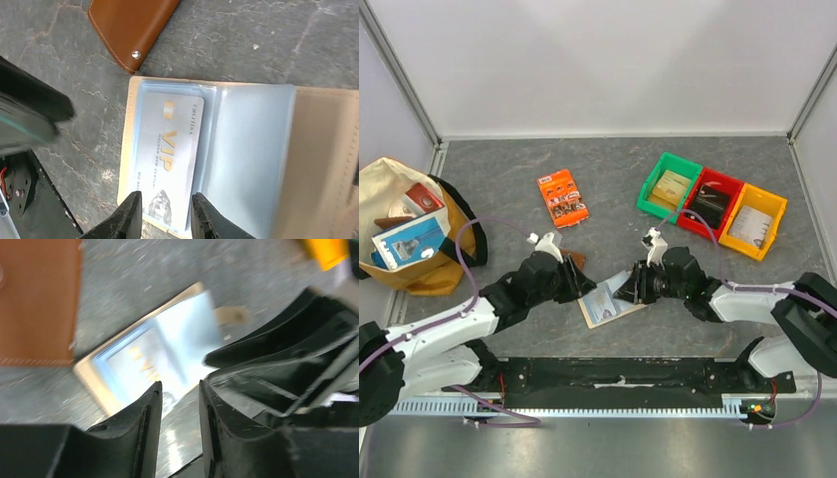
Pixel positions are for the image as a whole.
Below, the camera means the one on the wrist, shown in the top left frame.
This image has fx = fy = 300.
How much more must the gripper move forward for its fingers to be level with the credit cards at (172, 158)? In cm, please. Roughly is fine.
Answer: 4
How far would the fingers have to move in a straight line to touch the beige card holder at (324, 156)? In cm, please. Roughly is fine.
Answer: 8
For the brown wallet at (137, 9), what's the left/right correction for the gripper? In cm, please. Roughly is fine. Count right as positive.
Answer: -2
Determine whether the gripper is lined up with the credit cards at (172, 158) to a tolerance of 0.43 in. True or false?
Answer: False
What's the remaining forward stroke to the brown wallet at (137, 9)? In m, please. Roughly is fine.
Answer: 0.13
